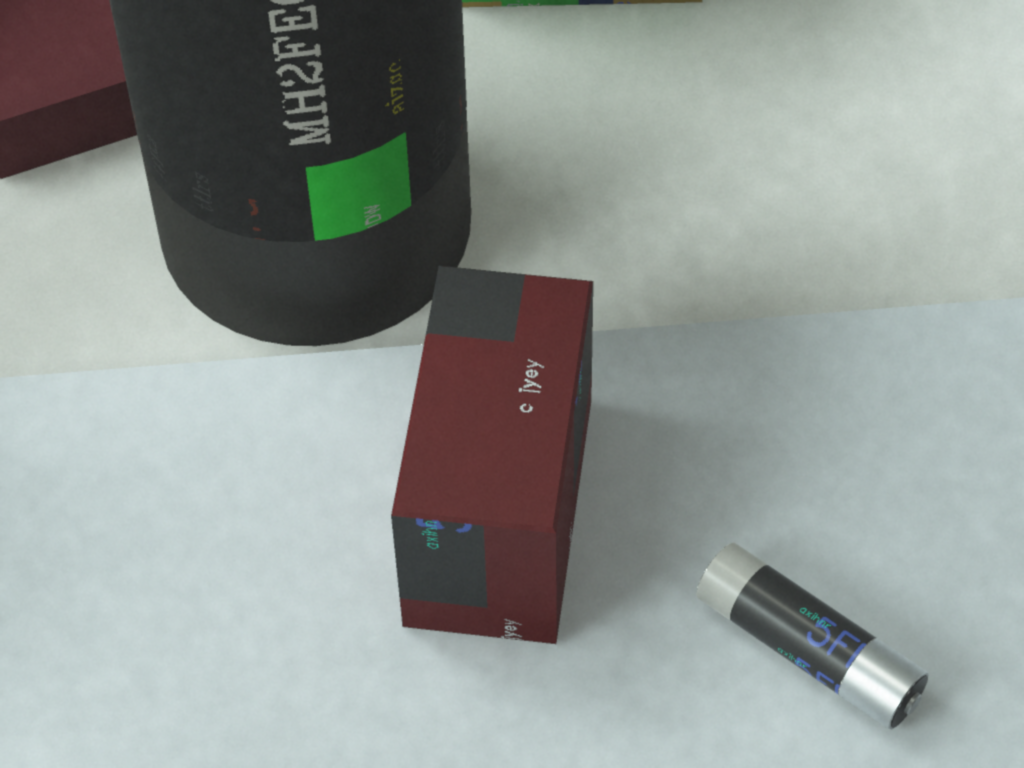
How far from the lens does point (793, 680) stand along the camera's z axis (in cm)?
54.4

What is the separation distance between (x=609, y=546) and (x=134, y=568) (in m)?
0.103

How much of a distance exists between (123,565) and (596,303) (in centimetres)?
13.1

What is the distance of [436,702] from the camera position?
54.2cm

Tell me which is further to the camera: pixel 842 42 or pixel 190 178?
pixel 842 42

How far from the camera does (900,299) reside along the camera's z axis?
24.19 inches

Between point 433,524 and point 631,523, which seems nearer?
point 433,524

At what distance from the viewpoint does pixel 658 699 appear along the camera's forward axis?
1.777 feet

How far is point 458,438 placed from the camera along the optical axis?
0.524 meters

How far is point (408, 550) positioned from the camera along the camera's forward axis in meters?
0.525

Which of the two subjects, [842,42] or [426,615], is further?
[842,42]

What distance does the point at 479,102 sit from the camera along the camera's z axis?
652 mm

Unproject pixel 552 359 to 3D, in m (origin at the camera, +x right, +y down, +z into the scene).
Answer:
(0.008, -0.005, 0.535)

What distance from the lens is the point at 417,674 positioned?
0.546 metres

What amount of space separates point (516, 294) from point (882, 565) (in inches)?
3.91

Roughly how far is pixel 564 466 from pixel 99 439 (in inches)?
4.72

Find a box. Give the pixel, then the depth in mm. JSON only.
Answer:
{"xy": [494, 455], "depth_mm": 521}

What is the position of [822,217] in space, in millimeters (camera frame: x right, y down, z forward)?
(75, -40, 629)
